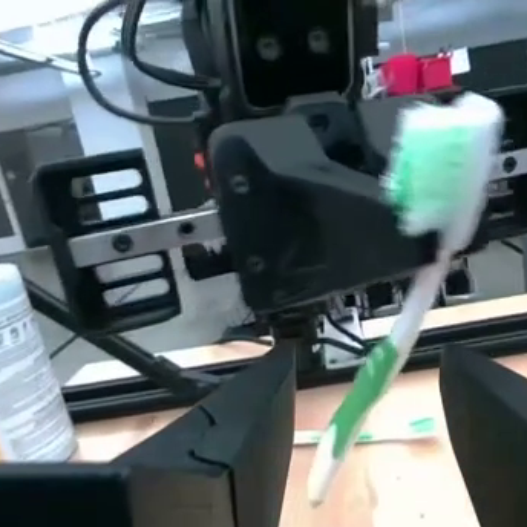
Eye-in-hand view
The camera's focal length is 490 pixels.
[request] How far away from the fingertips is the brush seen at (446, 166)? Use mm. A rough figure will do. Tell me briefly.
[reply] Distance is 47 mm.
